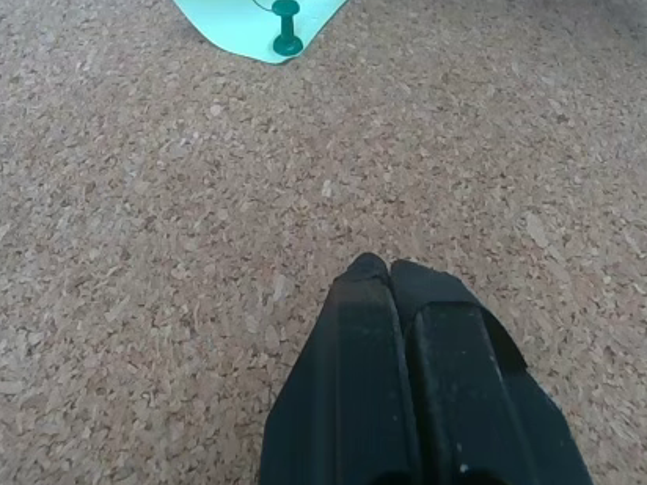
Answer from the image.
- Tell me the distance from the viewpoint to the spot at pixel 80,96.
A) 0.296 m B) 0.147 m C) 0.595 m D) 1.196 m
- B
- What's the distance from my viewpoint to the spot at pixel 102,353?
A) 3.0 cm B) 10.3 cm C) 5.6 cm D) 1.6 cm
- B
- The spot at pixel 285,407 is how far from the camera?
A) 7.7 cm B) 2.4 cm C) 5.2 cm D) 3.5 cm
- A
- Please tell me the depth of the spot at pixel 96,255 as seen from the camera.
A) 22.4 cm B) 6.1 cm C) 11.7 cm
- C
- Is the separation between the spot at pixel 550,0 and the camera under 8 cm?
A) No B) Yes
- A
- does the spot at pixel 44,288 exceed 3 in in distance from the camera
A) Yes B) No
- A
